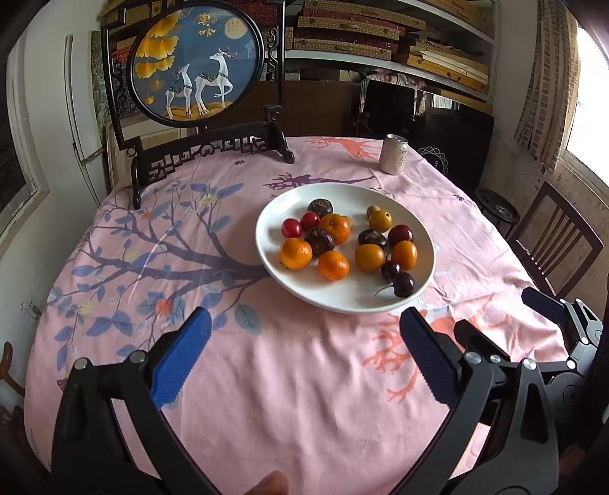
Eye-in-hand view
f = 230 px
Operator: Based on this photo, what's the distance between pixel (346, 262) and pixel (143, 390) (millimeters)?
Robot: 250 mm
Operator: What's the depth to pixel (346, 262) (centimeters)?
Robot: 27.7 cm
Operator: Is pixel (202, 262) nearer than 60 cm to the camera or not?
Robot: yes
